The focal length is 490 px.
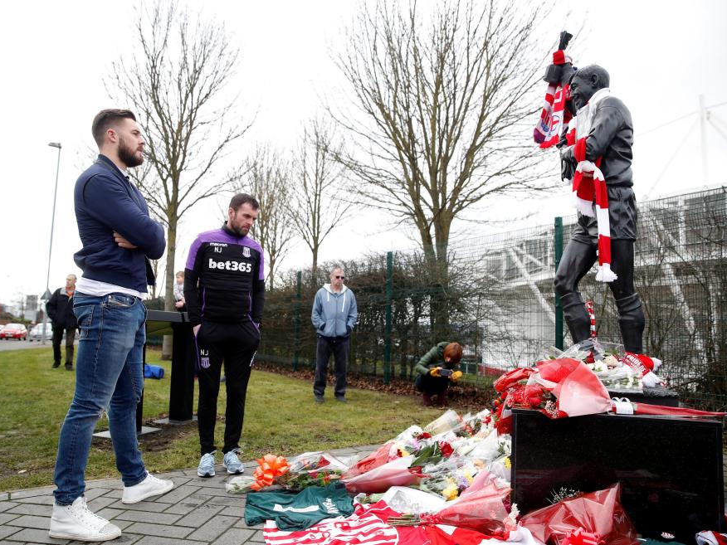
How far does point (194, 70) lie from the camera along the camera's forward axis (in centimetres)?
1235

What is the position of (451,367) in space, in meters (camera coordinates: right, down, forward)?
(1.26, 1.37, 7.06)

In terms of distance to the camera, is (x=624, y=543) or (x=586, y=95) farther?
(x=586, y=95)

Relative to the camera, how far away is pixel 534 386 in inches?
107

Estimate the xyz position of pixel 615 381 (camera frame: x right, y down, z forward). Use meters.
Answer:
(1.49, 0.64, 2.92)

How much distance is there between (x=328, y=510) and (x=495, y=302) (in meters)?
5.37

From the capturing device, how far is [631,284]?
3379 mm

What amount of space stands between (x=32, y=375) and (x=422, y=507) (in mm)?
9115

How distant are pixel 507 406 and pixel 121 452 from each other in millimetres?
2363

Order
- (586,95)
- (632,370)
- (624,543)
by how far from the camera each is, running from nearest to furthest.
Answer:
(624,543)
(632,370)
(586,95)

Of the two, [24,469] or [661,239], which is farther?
[661,239]

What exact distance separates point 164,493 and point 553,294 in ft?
17.3

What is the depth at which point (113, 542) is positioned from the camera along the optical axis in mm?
2314

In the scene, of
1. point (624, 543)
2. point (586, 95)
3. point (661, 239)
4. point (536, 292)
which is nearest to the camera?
point (624, 543)

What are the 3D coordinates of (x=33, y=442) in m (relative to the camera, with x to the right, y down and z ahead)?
(-2.88, 1.49, 4.24)

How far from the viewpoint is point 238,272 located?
12.1 ft

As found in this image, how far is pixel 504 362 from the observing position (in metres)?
7.31

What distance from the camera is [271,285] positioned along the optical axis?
13.8 metres

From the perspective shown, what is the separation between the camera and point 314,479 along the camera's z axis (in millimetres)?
3185

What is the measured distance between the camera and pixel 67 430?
2.45 metres

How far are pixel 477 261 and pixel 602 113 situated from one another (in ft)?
15.1

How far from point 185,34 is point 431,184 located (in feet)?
23.7

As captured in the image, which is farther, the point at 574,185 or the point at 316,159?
the point at 316,159
